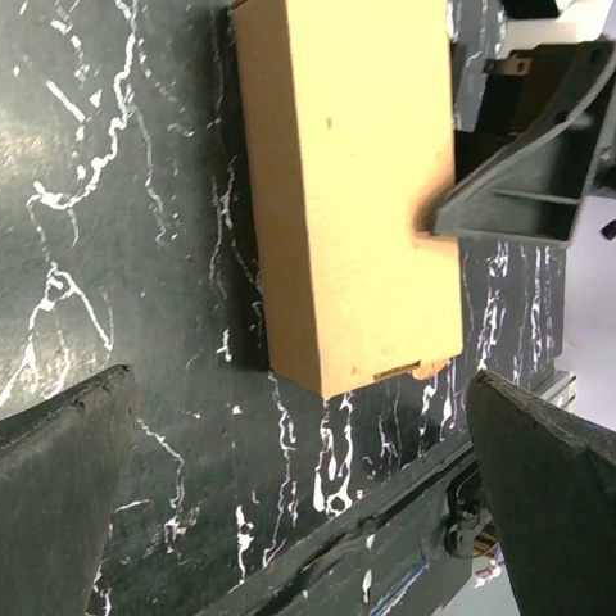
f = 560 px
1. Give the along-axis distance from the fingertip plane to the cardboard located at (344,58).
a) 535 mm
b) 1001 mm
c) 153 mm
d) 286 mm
c)
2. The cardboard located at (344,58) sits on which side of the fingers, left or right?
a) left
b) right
b)
